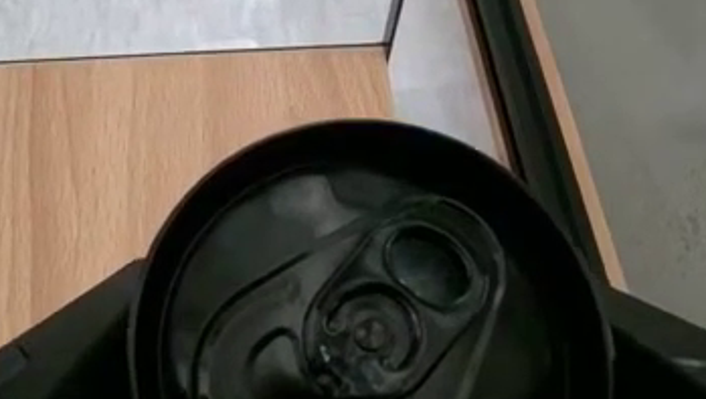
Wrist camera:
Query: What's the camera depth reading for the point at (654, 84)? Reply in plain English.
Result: The point at (654, 84) is at a depth of 1.39 m.
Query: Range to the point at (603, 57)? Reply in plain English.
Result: Measured from the camera, the point at (603, 57) is 1.40 m away.
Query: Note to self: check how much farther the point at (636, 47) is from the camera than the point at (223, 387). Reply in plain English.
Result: The difference in camera distance, the point at (636, 47) minus the point at (223, 387), is 1.34 m.
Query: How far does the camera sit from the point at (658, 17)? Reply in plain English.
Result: Looking through the camera, the point at (658, 17) is about 1.47 m away.
